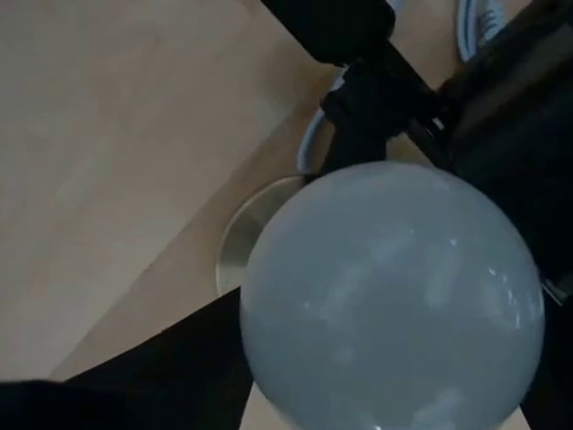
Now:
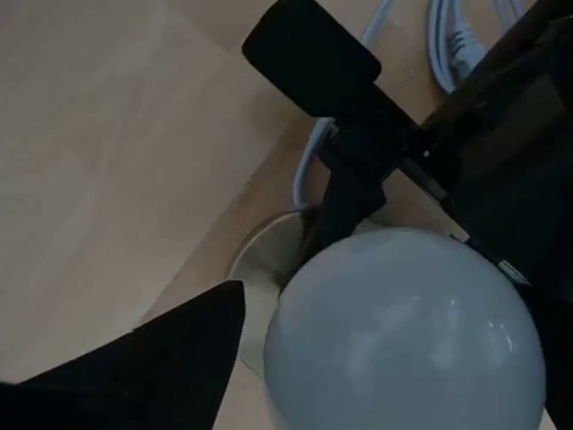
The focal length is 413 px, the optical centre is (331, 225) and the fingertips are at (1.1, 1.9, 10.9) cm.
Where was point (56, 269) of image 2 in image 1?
[63, 216]
